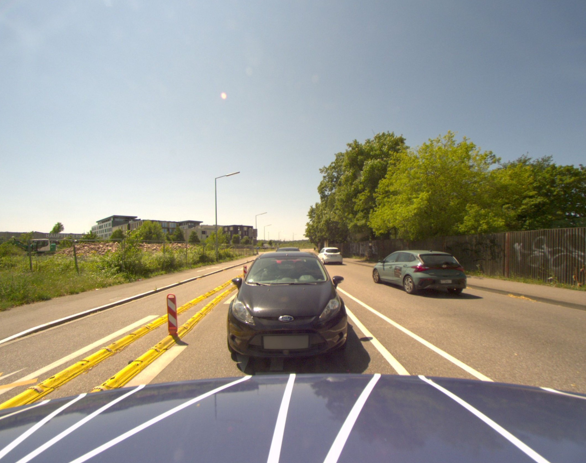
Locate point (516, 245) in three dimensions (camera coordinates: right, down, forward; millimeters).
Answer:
(9339, 620, 10447)

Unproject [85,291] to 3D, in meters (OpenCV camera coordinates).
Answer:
(-7.54, 2.20, 8.99)

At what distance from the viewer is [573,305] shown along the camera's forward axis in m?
6.64

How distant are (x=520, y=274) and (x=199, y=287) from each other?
13438 mm

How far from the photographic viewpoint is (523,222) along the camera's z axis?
47750 mm

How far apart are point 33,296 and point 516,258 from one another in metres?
17.2

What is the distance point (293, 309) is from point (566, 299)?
30.0ft

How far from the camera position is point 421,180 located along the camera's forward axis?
14.5 meters

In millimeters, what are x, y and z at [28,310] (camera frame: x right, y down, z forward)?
(-7271, 2171, 6745)

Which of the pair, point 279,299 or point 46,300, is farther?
point 46,300

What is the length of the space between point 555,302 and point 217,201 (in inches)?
935

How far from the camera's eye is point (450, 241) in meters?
14.4

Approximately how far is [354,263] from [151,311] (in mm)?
19058

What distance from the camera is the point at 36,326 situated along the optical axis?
5.34 m

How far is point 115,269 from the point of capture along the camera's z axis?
38.1 ft

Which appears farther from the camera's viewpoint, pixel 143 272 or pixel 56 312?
pixel 143 272

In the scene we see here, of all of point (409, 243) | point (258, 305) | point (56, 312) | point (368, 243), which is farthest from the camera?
point (368, 243)

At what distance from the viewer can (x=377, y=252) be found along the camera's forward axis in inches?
943

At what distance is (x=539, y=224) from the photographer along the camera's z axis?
44556 mm

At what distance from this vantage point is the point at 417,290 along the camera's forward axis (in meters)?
7.62

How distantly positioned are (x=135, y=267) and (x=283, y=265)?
11.6 metres

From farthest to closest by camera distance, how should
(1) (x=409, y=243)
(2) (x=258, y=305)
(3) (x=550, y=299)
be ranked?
(1) (x=409, y=243)
(3) (x=550, y=299)
(2) (x=258, y=305)

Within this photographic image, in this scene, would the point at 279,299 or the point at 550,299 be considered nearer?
the point at 279,299
